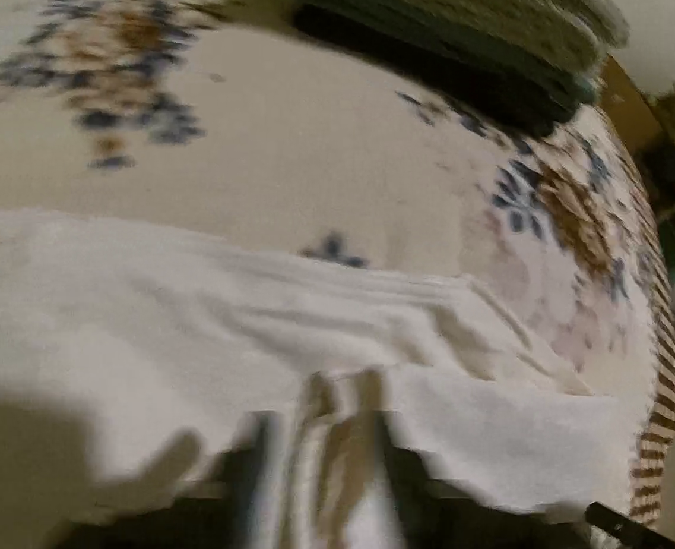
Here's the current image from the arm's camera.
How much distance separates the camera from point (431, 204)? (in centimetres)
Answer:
about 23.8 centimetres
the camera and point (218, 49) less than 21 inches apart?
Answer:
yes
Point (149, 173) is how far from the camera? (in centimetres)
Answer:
about 17.0 centimetres
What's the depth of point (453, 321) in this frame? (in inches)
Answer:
about 8.4 inches
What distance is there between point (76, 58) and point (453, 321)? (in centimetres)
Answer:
about 32.8 centimetres
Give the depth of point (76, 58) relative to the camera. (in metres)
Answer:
about 0.183 metres
